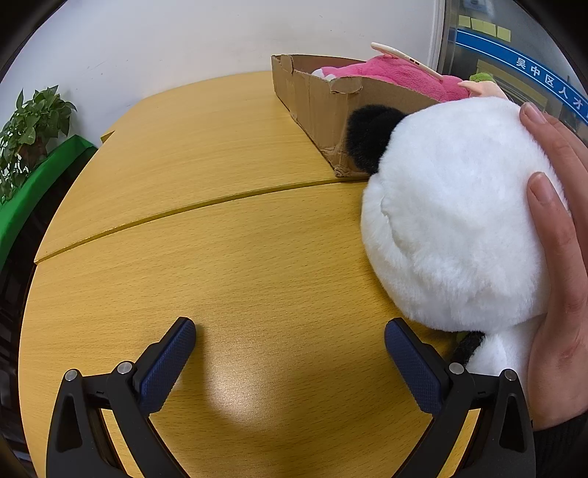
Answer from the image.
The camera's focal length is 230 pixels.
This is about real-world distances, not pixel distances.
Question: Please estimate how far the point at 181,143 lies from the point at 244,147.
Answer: 9.9 cm.

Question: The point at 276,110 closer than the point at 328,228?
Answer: No.

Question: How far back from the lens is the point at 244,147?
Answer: 23.4 cm.

